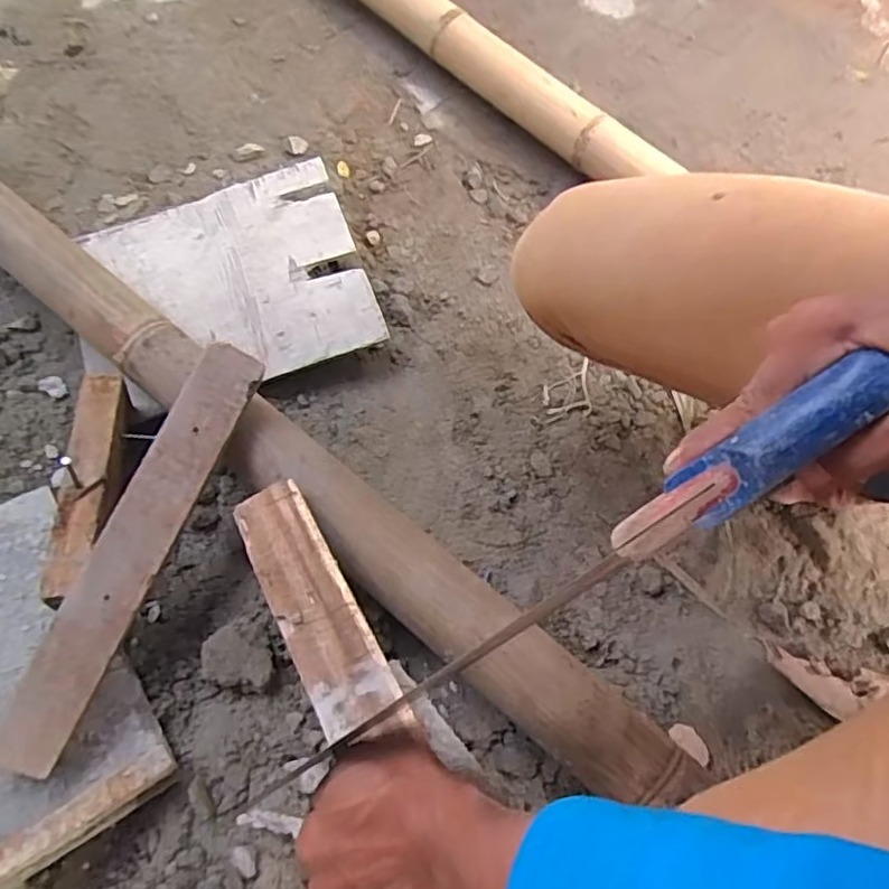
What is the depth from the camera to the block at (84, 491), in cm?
57.9
